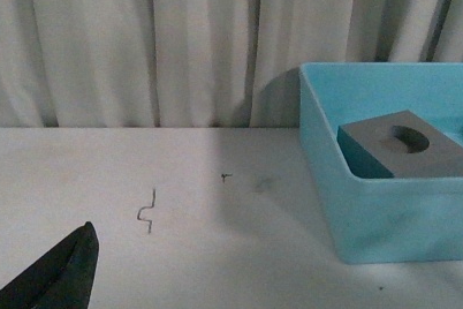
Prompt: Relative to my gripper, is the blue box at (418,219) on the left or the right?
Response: right

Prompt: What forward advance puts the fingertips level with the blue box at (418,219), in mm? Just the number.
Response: 219

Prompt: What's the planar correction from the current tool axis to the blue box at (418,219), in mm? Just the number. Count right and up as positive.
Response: (147, -185)

